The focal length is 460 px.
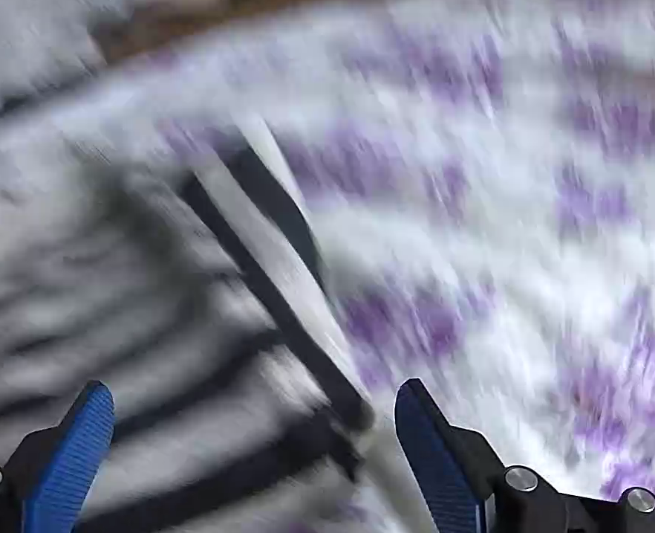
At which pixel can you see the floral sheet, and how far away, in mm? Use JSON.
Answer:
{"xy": [588, 282], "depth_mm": 136}

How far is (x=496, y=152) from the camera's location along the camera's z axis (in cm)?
19.1

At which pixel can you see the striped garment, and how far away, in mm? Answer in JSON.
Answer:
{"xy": [76, 327], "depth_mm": 154}

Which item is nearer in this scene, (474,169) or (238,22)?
(474,169)

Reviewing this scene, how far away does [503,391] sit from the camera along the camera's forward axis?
0.394 ft

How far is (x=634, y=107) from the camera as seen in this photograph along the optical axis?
0.191 meters

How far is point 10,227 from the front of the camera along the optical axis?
22.5 centimetres

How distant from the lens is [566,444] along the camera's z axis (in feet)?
0.340

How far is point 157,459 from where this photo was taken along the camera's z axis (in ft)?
0.370

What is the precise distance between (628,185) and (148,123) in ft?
0.858

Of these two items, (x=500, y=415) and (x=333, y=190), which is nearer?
(x=500, y=415)

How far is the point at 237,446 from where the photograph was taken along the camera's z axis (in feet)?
0.369

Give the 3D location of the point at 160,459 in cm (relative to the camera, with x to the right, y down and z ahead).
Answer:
(-4.5, 5.4, 11.3)

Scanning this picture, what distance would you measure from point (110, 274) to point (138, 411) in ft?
0.238

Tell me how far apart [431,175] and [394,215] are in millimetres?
27

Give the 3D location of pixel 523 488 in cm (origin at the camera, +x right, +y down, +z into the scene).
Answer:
(3.7, 4.0, 7.1)

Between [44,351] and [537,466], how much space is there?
0.553 feet

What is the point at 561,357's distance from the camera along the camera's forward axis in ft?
0.398

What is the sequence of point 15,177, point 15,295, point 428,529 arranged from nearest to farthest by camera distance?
point 428,529 < point 15,295 < point 15,177
